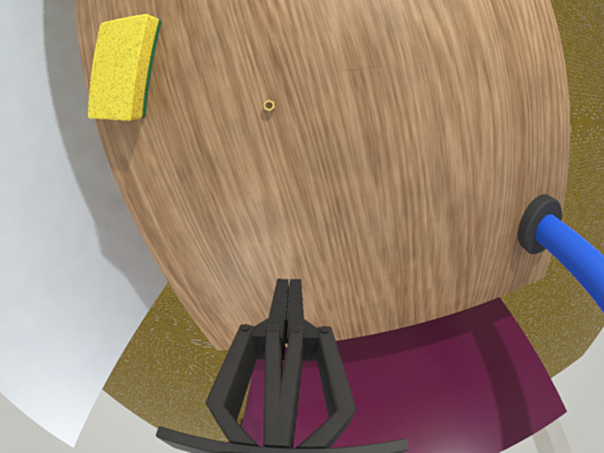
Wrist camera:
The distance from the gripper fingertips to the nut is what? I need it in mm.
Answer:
165
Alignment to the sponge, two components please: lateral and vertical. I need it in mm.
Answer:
171 left, 185 up
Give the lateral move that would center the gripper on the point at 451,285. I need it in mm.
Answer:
221 right
